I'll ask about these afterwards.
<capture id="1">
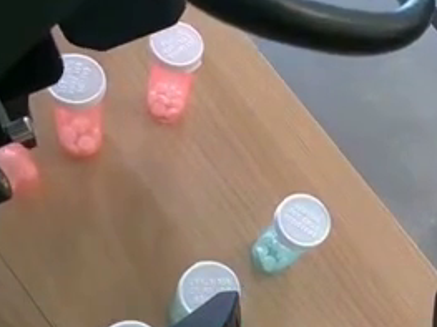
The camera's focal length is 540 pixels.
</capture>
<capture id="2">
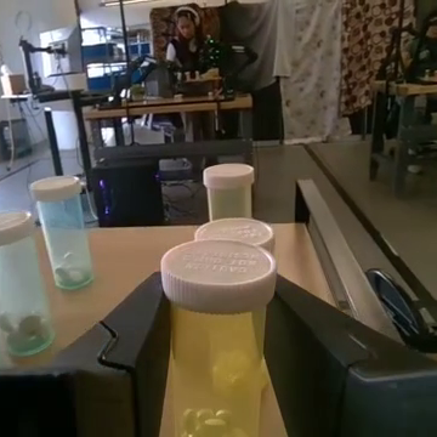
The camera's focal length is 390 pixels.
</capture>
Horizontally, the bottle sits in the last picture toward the left.
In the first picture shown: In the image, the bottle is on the right.
